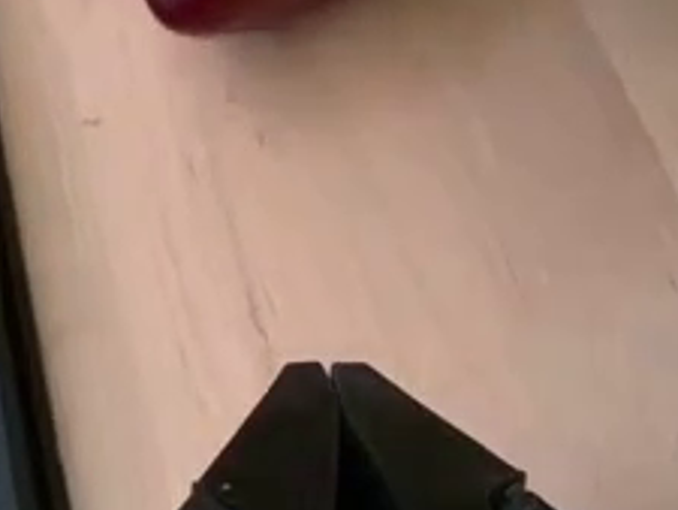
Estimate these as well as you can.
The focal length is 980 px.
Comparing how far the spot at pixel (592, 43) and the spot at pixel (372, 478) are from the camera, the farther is the spot at pixel (592, 43).
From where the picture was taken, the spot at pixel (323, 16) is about 247 mm away.
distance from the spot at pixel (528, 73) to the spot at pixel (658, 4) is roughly 30 mm
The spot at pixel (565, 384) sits 202 mm from the camera.
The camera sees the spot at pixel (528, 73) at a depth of 221 mm.
